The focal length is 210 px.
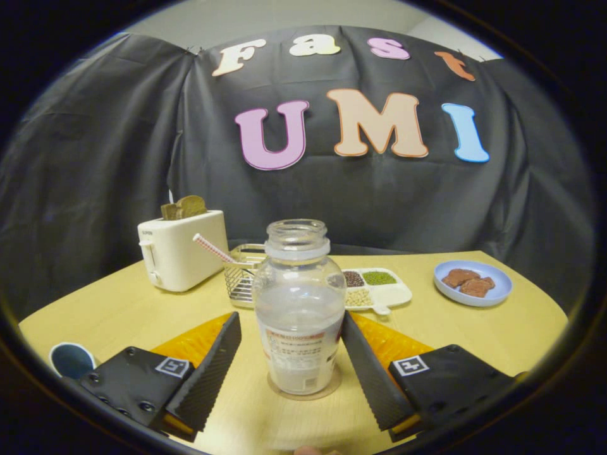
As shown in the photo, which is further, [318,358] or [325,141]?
[325,141]

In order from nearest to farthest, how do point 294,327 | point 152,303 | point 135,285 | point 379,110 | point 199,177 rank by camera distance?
1. point 294,327
2. point 152,303
3. point 135,285
4. point 379,110
5. point 199,177

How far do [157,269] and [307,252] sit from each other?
0.384 m

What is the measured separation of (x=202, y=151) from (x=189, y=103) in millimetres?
394

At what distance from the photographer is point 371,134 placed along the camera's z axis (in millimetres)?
614

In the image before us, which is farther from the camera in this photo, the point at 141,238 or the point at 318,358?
the point at 141,238

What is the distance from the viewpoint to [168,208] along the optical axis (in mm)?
406

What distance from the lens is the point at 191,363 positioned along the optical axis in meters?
0.063

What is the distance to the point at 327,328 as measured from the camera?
4.21 inches

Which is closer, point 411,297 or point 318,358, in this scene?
point 318,358

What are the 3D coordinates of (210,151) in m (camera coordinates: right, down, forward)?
(-0.413, -0.393, 0.807)

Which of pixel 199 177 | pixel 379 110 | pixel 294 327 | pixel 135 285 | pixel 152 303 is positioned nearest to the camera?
pixel 294 327

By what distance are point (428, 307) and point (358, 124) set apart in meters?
0.654

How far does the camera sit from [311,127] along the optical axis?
665 mm

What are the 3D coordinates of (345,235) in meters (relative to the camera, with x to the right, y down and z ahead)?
(0.148, 0.031, 0.718)

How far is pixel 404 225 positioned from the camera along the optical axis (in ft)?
2.126

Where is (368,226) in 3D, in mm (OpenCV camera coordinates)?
(222, -5, 688)

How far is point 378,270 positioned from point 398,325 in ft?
0.614

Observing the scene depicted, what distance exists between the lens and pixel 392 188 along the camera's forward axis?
635 mm

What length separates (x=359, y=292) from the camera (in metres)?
0.332

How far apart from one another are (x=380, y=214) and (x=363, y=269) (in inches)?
11.77

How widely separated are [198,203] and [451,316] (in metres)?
0.601

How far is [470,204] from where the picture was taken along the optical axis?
1.800ft
